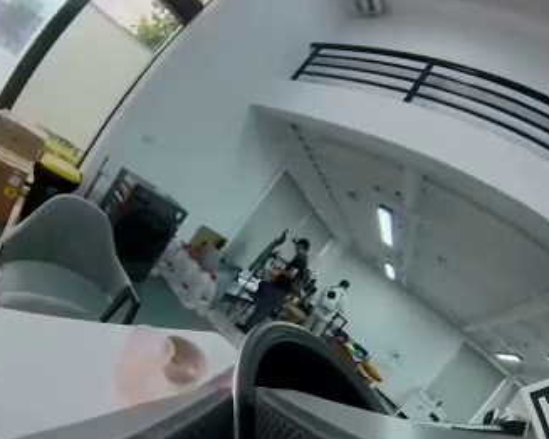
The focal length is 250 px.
<question>Now determine: the spot at pixel (69, 264) or the spot at pixel (294, 39), which is farther from the camera?</question>
<answer>the spot at pixel (294, 39)</answer>
<question>What's the depth of the spot at pixel (183, 345) in this frame?</question>
<answer>approx. 0.51m</answer>
<question>What is the true 3D distance from the spot at pixel (294, 39) to the spot at pixel (423, 182)?</question>
<answer>approx. 2.84m</answer>
<question>Depth to the spot at pixel (298, 137), please.</question>
<answer>approx. 4.64m</answer>
